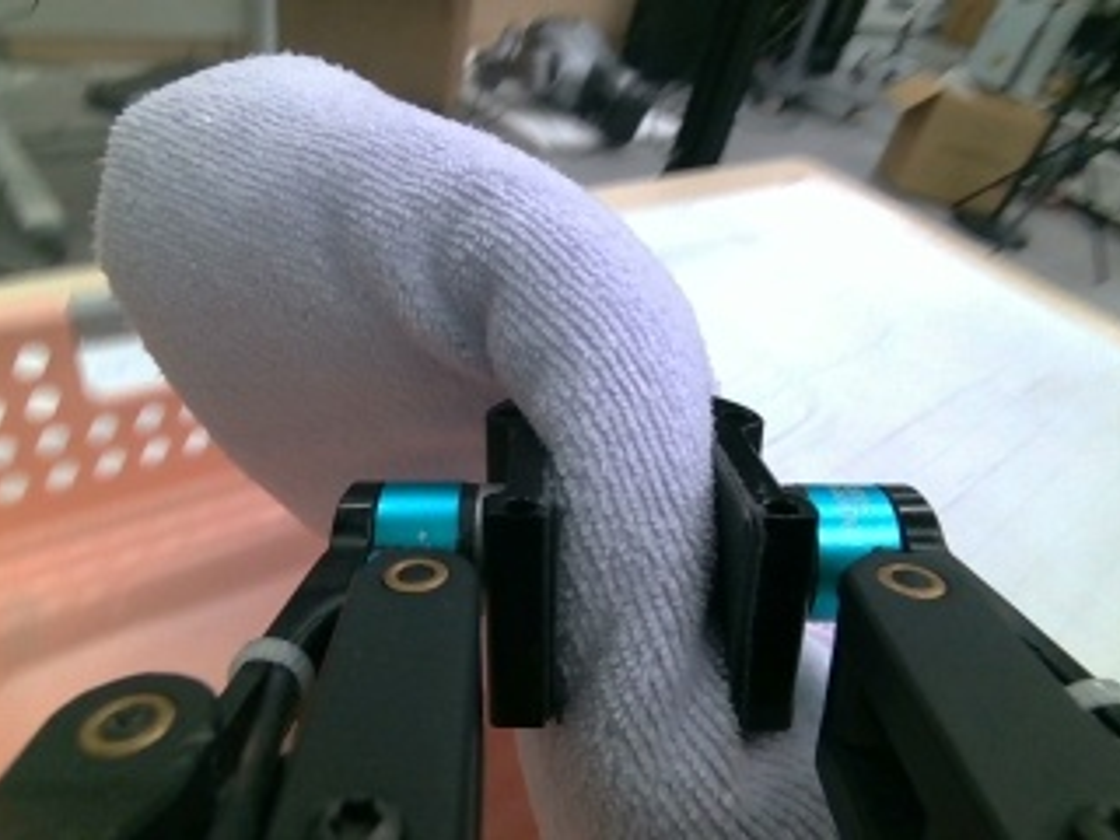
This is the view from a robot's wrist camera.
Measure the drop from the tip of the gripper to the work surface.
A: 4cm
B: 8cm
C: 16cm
C: 16cm
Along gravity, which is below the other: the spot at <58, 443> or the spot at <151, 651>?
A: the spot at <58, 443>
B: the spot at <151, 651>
B: the spot at <151, 651>
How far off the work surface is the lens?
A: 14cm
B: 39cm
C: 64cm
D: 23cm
D: 23cm
